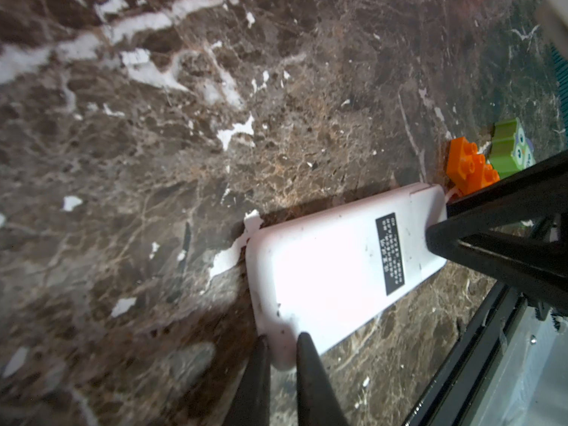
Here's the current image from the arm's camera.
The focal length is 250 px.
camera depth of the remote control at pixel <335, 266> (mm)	108
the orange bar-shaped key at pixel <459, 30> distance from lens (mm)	Not in frame
